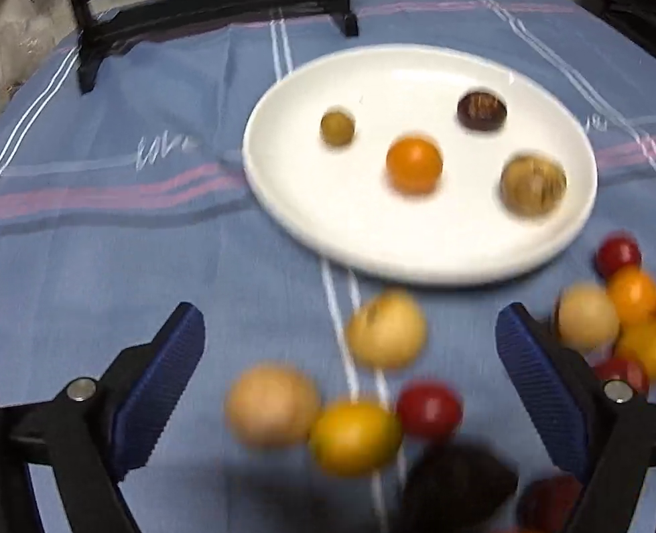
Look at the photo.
How far back from the lens is the spot at (x=184, y=21)?
[1] 43.5 cm [2] 68.7 cm
[1] 43.5 cm
Is the camera more than 7 cm away from the spot at (x=566, y=493)?
[1] Yes [2] No
[1] Yes
How much distance lies between the spot at (x=220, y=304) and the spot at (x=566, y=493), point to point?
[1] 20.3 cm [2] 70.7 cm [3] 37.9 cm
[1] 20.3 cm
I'd like the distance from the camera to the spot at (x=220, y=304).
[1] 8.3 cm [2] 13.8 cm [3] 23.2 cm
[3] 23.2 cm
Between the spot at (x=184, y=21) and the spot at (x=273, y=390), what's the distance?
[1] 47.2 cm [2] 25.3 cm
[1] 47.2 cm
Estimate the camera's range to the spot at (x=79, y=187).
[1] 28.9 cm [2] 144.2 cm [3] 84.4 cm [4] 49.4 cm
[1] 28.9 cm
How far apart, point to point, are the spot at (x=598, y=153) and the spot at (x=79, y=187)?
[1] 25.4 cm [2] 130.2 cm [3] 75.6 cm [4] 43.9 cm
[4] 43.9 cm
Estimate the distance from the camera to the spot at (x=598, y=153).
[1] 29.0 cm [2] 67.3 cm [3] 19.0 cm [4] 44.2 cm
[1] 29.0 cm
